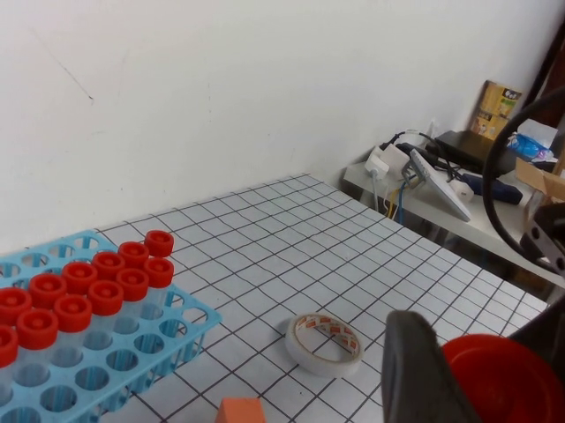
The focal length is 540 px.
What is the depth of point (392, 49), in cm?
109.7
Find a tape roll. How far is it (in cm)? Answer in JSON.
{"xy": [324, 345], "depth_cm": 59.3}
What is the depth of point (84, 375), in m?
0.420
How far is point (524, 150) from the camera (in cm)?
159.0
